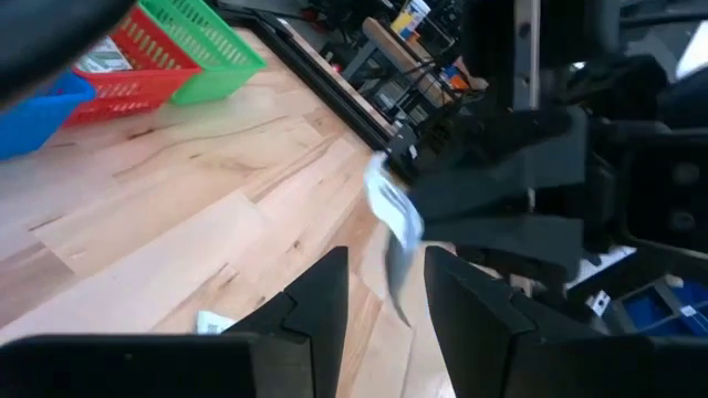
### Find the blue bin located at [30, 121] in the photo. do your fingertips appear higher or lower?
Lower.

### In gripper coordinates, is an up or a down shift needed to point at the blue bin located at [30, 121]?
Up.

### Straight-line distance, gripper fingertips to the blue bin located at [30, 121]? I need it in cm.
20.6 cm.

